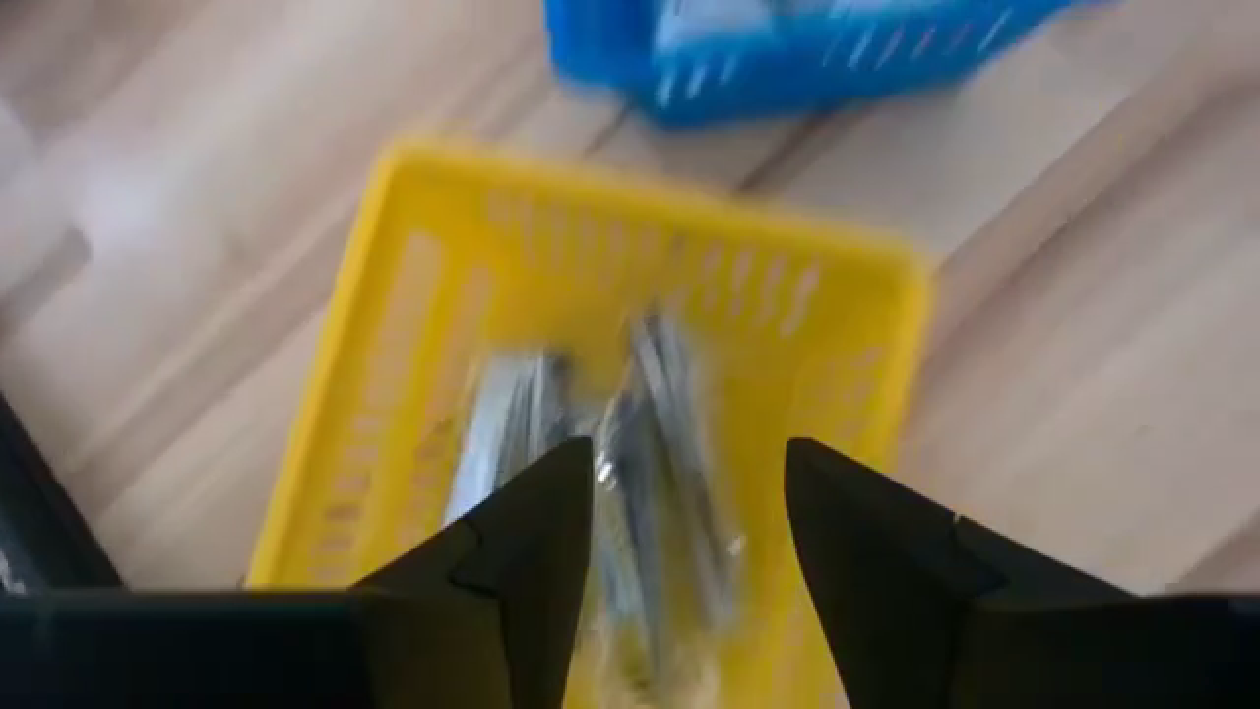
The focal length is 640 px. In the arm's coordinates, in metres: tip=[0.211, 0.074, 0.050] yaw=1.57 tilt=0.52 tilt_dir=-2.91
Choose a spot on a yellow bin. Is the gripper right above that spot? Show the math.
Yellow bin: at (396, 335)
Going straight down, the gripper lands at: (702, 468)
Error right in the image ≈ -0.069 m
Error up in the image ≈ 0.030 m
Image right, in the arm's axes = (cos(yaw), sin(yaw)) = (cos(1.57), sin(1.57)) = (0.001, 1.000)
Image up, in the arm's axes = (-sin(yaw), cos(yaw)) = (-1.000, 0.001)
Move = error right · image right + error up · image up = -0.069 · (0.001, 1.000) + 0.030 · (-1.000, 0.001) = (-0.030, -0.069) m
New position = tip + move = (0.211, 0.074) + (-0.030, -0.069) = (0.181, 0.005) m
Distance to move = √((-0.030)² + (-0.069)²) = 0.075 m
Lined up (within 0.02 m)? 0.075 ≥ 0.02, so no
